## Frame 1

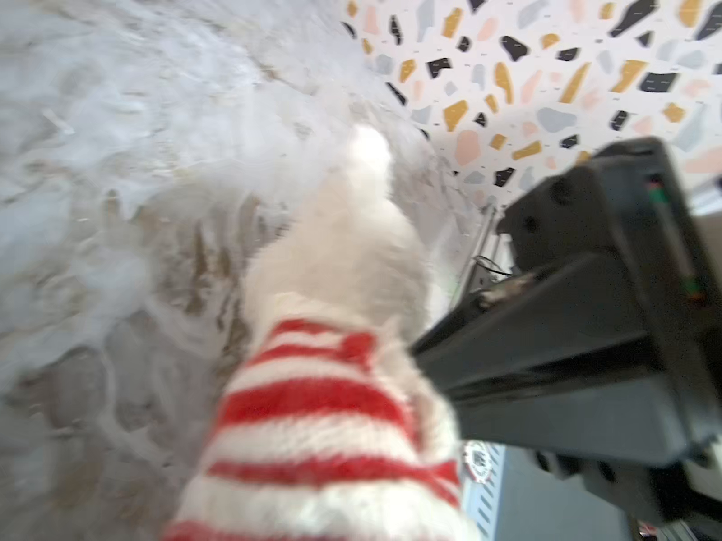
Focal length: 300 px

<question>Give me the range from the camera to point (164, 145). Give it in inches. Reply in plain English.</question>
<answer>Maybe 9.1 inches.</answer>
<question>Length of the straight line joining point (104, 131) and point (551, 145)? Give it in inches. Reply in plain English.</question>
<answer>The distance is about 25.5 inches.</answer>
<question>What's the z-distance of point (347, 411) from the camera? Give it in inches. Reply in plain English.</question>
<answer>Its depth is about 2.5 inches.</answer>
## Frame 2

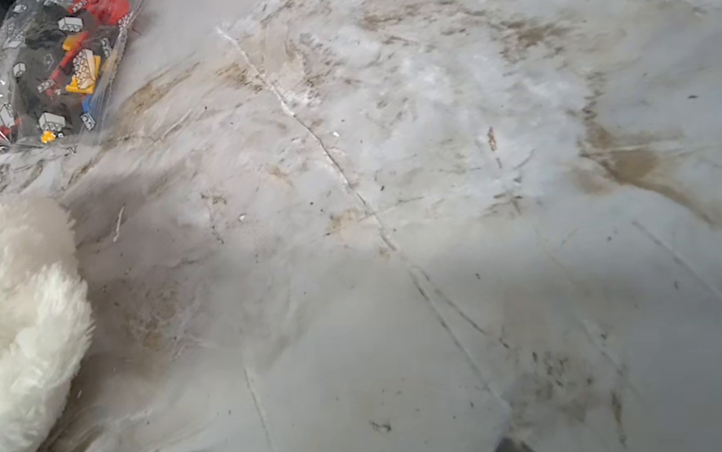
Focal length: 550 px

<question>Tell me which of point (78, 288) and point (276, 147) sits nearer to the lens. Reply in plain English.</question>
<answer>Point (78, 288), by the look of it.</answer>
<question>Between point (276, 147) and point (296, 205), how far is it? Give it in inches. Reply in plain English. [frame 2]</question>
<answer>Approximately 1.2 inches.</answer>
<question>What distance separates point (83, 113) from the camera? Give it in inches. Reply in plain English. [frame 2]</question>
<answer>About 11.1 inches.</answer>
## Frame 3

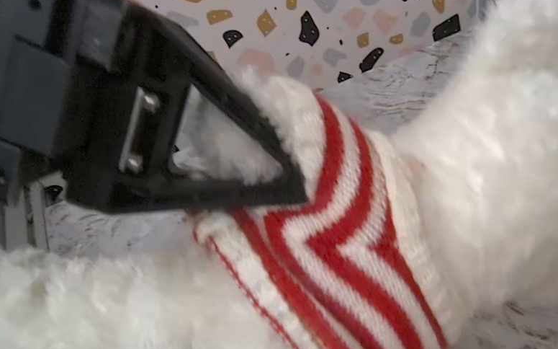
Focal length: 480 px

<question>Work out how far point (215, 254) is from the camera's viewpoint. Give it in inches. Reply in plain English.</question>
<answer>The camera is 7.7 inches from point (215, 254).</answer>
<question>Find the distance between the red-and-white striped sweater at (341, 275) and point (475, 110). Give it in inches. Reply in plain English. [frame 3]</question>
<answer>They're about 3.5 inches apart.</answer>
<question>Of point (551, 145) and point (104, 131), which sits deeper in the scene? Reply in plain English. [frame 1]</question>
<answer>Point (551, 145) is further.</answer>
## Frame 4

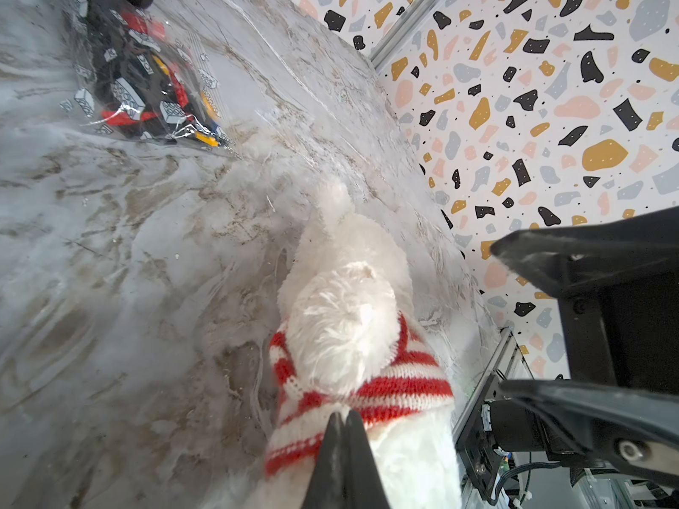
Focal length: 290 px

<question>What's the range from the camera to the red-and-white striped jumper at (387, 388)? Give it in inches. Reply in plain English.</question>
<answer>About 4.3 inches.</answer>
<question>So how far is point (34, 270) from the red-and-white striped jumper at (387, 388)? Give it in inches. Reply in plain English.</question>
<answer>Best guess: 7.5 inches.</answer>
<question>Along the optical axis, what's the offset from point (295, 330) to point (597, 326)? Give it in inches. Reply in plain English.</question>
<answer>The gap is 1.0 inches.</answer>
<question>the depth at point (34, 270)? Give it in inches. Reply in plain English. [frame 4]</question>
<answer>Maybe 6.1 inches.</answer>
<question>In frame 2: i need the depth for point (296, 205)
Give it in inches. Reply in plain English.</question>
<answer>It's 9.2 inches away.</answer>
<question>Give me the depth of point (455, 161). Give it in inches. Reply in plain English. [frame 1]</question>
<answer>I'd say 25.4 inches.</answer>
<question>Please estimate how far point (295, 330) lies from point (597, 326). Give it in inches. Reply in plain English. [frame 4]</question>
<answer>That's roughly 5.6 inches.</answer>
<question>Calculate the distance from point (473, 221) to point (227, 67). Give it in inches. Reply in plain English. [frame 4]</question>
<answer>roughly 23.8 inches</answer>
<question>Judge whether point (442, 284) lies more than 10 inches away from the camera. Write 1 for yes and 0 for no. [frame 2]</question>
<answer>0</answer>
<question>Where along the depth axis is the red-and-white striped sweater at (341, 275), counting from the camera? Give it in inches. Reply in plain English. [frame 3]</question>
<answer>Looks like 7.1 inches.</answer>
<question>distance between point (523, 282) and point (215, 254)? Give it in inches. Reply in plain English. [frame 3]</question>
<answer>The distance is about 5.3 inches.</answer>
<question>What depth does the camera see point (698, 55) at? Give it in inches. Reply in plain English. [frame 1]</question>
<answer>Roughly 17.7 inches.</answer>
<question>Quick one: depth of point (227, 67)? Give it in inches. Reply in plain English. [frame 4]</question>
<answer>Roughly 13.2 inches.</answer>
